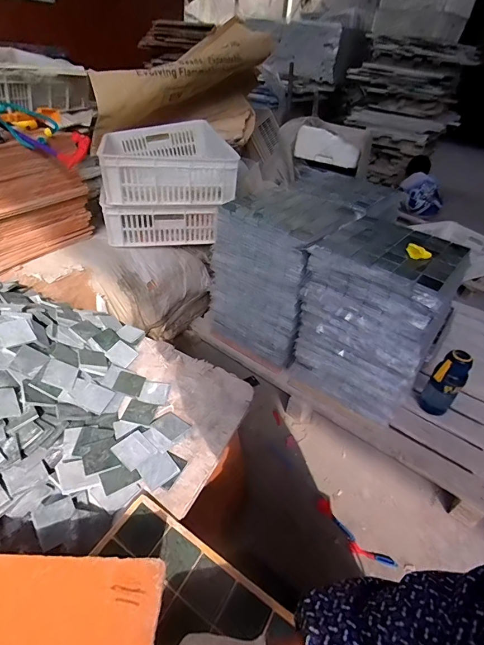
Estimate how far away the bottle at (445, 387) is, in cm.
111.8
